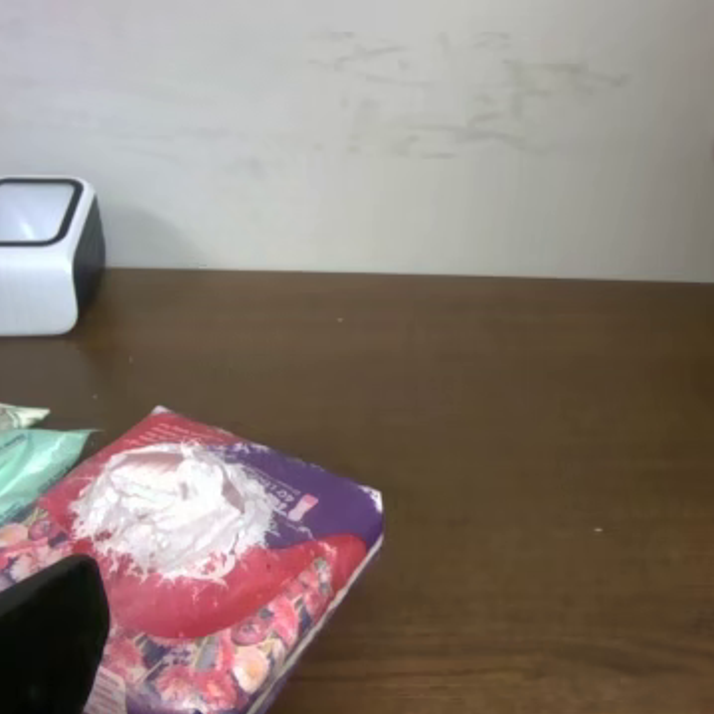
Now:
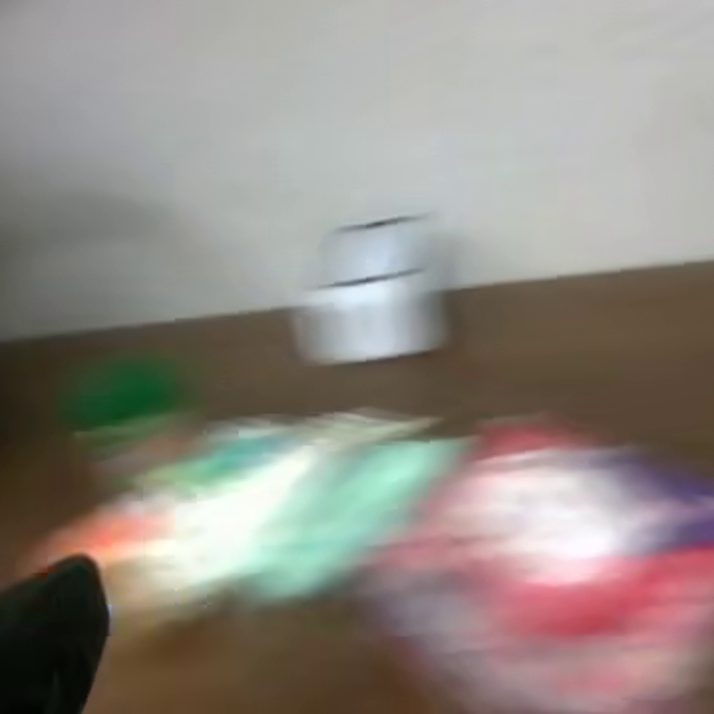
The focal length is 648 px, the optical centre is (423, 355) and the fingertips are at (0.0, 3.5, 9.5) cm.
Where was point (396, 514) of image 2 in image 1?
out of view
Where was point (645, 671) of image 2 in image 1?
[255, 664]
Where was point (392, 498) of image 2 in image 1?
out of view
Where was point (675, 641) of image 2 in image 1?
[294, 630]
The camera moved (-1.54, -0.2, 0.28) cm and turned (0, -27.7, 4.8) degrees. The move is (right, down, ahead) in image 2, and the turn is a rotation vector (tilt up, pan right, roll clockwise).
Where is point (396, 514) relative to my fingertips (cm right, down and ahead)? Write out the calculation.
Match in image 1: out of view, so can't triangulate
Estimated depth ~ 34.0 cm
Right of the camera = (x - centre x) * depth / focal length = (396 - 423) * 34.0 / 648 = -1.4 cm
Down from the camera = (y - centre y) * depth / focal length = (514 - 355) * 34.0 / 648 = 8.3 cm
Offset = (right, down, depth) - fingertips = (-1.4, 8.3, 34.0) - (0.0, 3.5, 9.5) = (-1.4, 4.8, 24.5) cm
Between the fingers? no
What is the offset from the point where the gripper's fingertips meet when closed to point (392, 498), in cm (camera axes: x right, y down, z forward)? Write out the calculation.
Match in image 1: out of view, so can't triangulate
Estimated depth ~ 34.5 cm
Right of the camera = (x - centre x) * depth / focal length = (392 - 423) * 34.5 / 648 = -1.7 cm
Down from the camera = (y - centre y) * depth / focal length = (498 - 355) * 34.5 / 648 = 7.6 cm
Offset = (right, down, depth) - fingertips = (-1.7, 7.6, 34.5) - (0.0, 3.5, 9.5) = (-1.7, 4.1, 25.0) cm
Between the fingers? no
